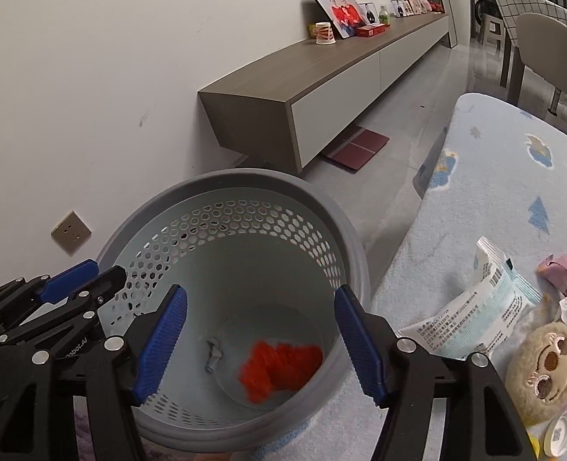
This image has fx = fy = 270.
the grey scrap seen at (214, 353) z-depth: 399 millimeters.
line length pixel (361, 80) to the grey scrap seen at (214, 353): 831 millimeters.
pixel (379, 343) camera distance: 79 millimeters.
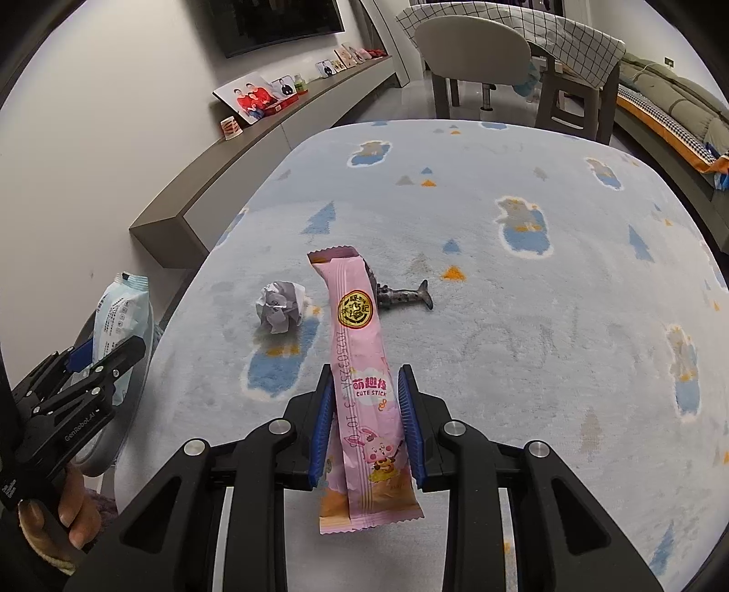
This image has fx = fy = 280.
the pale blue carpet seen at (524, 319) z-depth: 177 millimeters.
line length the crumpled paper ball seen at (280, 306) to the dark toy fish seen at (406, 298): 89 millimeters.
the dark toy fish seen at (406, 298) camera distance: 201 millimeters.
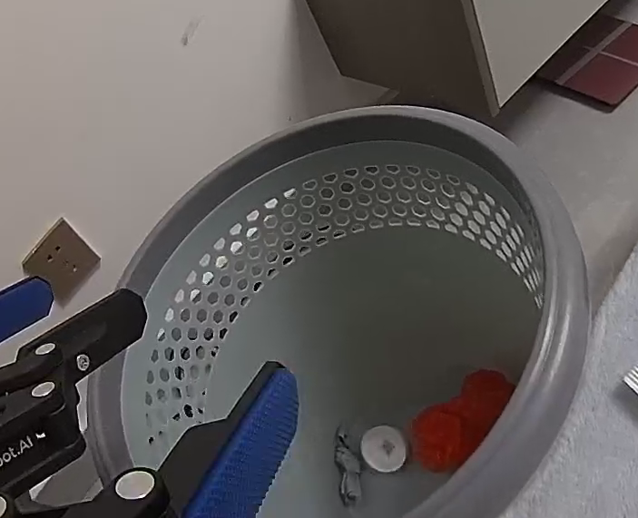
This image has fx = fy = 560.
pixel (255, 93) z-depth: 810 millimeters.
line length pixel (543, 191) to pixel (69, 99): 622 millimeters.
pixel (348, 176) camera distance: 353 millimeters.
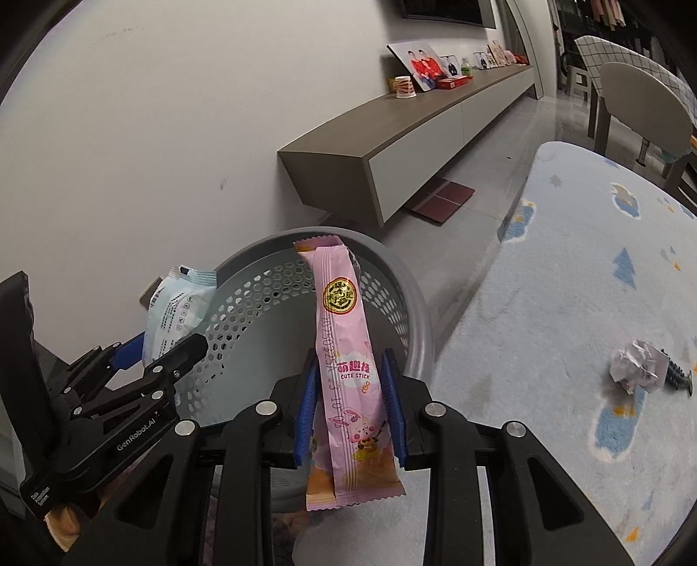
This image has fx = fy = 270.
the light blue patterned table cover seen at (566, 283) z-depth: 176 millimeters.
line length the light blue patterned table cover seen at (566, 283) to pixel (497, 180): 1006 millimeters.
pixel (426, 221) camera distance: 885 millimeters.
